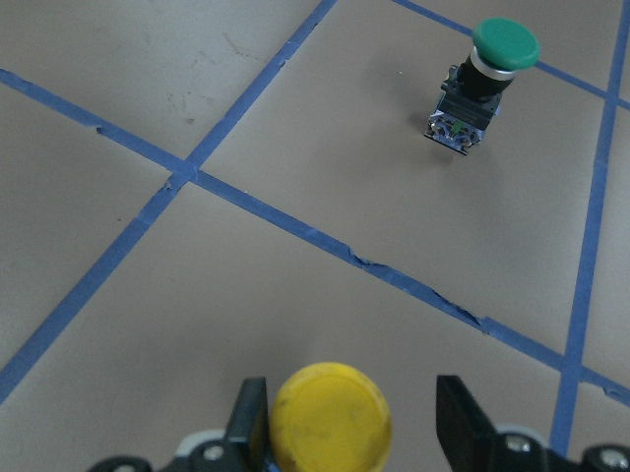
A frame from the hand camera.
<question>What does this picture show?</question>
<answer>A gripper's dark jaws are around a round yellow-topped object on a tan surface marked with blue lines, with a green-topped object farther away.</answer>
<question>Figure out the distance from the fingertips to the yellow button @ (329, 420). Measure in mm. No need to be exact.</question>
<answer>About 23 mm</answer>
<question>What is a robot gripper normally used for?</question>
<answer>It is normally used for grasping and holding objects.</answer>
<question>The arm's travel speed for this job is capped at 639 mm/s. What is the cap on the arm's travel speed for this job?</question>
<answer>The arm's travel speed is capped at 639 mm/s.</answer>
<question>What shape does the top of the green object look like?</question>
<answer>The top of the green object is round.</answer>
